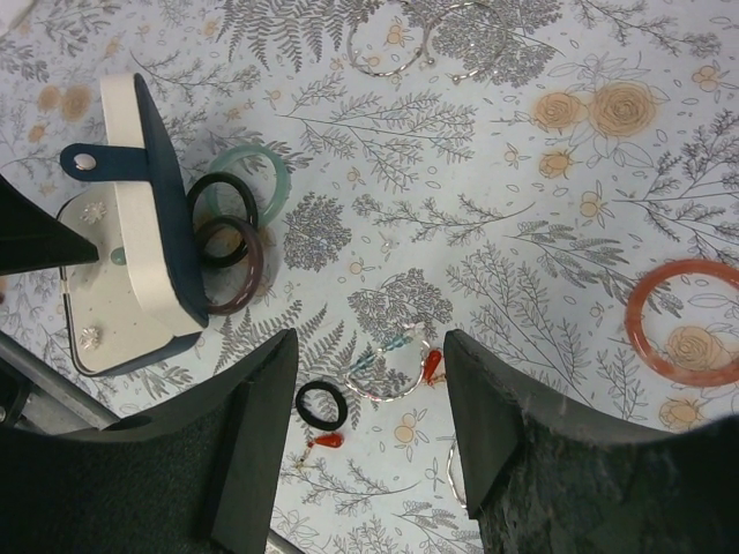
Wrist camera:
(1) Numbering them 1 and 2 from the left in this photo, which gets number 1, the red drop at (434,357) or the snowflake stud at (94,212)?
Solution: The snowflake stud
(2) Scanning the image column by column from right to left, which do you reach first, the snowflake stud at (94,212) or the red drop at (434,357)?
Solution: The red drop
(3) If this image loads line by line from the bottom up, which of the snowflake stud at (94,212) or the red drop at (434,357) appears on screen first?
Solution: The red drop
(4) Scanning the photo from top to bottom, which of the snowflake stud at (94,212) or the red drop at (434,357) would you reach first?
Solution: The snowflake stud
